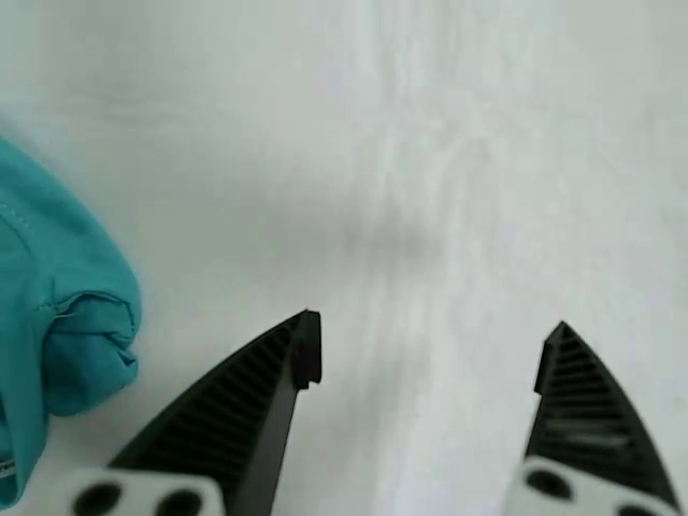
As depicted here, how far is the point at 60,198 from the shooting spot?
0.568 feet

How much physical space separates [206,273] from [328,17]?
101mm

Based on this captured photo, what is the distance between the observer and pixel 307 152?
173mm

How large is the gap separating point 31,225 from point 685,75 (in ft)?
0.71

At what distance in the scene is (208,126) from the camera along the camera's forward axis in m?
0.18

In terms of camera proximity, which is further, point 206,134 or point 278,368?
point 206,134

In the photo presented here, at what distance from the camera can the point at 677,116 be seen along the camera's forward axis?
15.0 cm

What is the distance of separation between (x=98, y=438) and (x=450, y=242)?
0.16m

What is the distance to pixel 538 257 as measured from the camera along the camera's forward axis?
0.530 feet

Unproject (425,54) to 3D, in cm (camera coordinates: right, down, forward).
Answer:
(2.7, -6.8, 16.3)

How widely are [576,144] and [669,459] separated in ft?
0.35

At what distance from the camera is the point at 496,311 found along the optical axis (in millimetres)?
165

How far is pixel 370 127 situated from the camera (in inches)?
6.63

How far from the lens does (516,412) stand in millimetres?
167

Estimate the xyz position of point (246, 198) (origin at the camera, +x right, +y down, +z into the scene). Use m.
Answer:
(-0.036, -0.022, 0.179)

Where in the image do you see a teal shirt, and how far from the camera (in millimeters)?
[53, 311], 160 millimeters

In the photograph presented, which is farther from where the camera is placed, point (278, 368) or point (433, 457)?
point (433, 457)
